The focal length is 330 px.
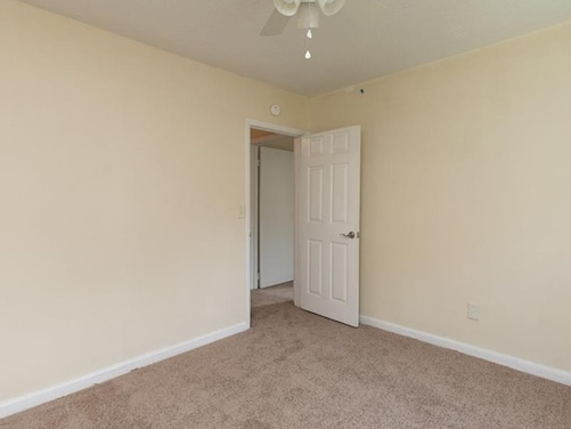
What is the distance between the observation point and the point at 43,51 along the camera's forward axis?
2.02m

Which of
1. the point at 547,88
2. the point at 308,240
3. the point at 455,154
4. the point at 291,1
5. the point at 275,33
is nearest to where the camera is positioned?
the point at 291,1

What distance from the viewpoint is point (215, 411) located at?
6.45 ft

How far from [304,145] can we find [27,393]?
301 centimetres

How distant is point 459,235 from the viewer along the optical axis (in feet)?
8.71

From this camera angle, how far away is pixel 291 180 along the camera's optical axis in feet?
16.4

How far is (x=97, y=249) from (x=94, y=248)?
0.02 meters

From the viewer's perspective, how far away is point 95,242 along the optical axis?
2260 mm

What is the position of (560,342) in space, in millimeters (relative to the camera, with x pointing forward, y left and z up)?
(2212, -1866, -870)

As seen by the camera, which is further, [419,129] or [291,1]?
[419,129]

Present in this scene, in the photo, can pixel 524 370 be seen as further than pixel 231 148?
No

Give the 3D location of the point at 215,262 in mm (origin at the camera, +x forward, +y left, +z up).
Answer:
(2960, 623, -434)

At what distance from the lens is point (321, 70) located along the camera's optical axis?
2902 mm

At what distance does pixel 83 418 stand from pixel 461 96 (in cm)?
340

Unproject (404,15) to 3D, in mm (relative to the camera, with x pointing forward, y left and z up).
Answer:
(2023, -747, 1253)

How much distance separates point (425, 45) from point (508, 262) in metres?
1.74

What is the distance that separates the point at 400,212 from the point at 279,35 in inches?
71.6

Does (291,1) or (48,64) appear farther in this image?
(48,64)

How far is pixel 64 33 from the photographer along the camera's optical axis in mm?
2091

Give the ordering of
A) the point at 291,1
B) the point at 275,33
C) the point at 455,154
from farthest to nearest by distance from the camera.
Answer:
the point at 455,154 → the point at 275,33 → the point at 291,1

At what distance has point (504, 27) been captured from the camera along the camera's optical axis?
2180 mm

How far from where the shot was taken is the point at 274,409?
1.98 metres

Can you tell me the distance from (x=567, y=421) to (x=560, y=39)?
7.77 ft
